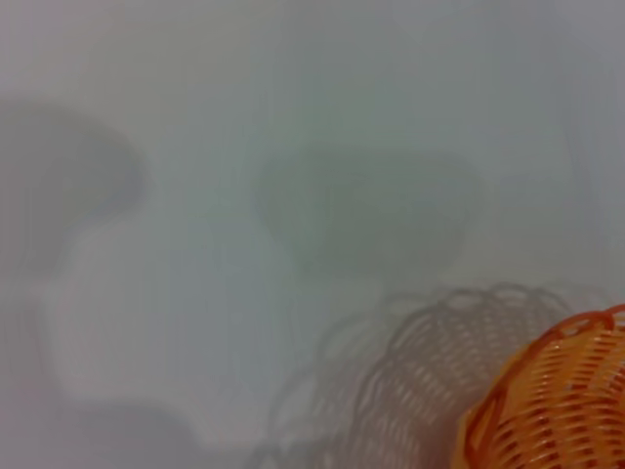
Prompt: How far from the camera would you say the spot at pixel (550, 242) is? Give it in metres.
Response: Around 0.300 metres.

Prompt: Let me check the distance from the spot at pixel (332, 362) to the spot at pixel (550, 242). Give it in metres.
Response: I get 0.149 metres.

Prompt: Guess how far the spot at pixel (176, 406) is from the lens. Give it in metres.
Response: Roughly 0.177 metres.

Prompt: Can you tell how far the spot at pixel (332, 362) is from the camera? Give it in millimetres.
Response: 212 millimetres from the camera.

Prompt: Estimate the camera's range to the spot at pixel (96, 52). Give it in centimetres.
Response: About 18.8 centimetres.

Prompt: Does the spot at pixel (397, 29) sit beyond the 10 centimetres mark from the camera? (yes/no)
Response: yes

